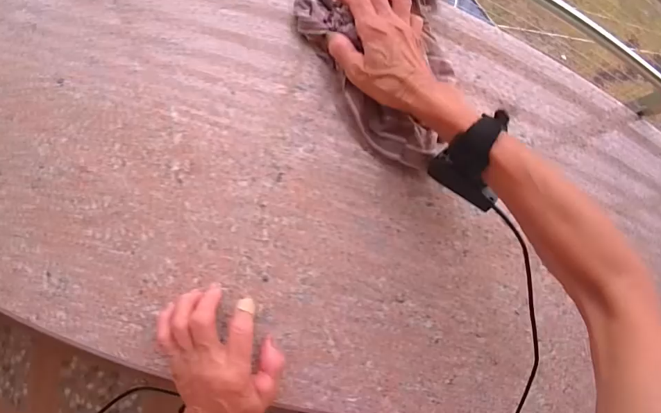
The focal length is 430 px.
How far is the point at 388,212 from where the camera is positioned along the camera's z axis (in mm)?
405

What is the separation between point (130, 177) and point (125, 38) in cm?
14.0

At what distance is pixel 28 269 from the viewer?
31.9 centimetres

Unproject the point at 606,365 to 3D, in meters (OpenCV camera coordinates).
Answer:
(0.173, 0.103, 0.216)

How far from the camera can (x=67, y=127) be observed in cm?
34.3

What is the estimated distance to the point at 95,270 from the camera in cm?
33.7

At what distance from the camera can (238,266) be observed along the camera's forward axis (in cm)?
36.9

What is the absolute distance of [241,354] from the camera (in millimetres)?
323

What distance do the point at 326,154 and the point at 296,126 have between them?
0.039 metres

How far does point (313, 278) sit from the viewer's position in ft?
1.252

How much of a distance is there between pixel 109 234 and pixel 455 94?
328mm

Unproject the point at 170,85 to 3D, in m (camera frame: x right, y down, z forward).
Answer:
(-0.149, -0.111, 0.368)

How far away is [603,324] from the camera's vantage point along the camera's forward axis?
0.776ft

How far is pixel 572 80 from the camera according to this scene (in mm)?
493

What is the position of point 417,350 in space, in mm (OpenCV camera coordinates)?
(85, 143, 400)
